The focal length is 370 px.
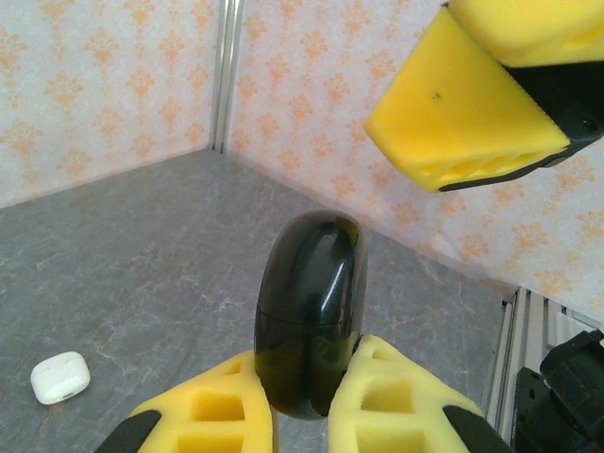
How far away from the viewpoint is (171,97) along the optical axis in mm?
760

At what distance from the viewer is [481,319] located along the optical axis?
1.902 ft

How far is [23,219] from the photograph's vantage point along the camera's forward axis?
0.547m

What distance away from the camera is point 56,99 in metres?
0.573

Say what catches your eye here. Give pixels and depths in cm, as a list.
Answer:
- grey marbled table (142, 245): 55.5 cm
- smooth white case (61, 377): 35.0 cm

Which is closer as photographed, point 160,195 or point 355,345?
point 355,345

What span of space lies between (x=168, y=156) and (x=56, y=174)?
0.237 metres

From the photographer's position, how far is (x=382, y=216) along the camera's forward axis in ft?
2.547

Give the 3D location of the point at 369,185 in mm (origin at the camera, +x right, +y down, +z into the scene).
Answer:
(149, -87, 766)

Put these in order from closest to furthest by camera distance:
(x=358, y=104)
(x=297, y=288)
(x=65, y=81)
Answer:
(x=297, y=288), (x=65, y=81), (x=358, y=104)

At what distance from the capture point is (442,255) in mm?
738

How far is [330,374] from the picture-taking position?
0.071 meters

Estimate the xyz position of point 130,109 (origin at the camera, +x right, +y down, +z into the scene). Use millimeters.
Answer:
(-313, -222, 693)

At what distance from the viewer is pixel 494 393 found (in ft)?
1.543

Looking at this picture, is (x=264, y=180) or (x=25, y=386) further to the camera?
(x=264, y=180)

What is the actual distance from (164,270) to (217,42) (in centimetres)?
53.4

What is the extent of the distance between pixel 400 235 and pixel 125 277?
525 mm

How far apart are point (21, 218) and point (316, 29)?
59.7 centimetres
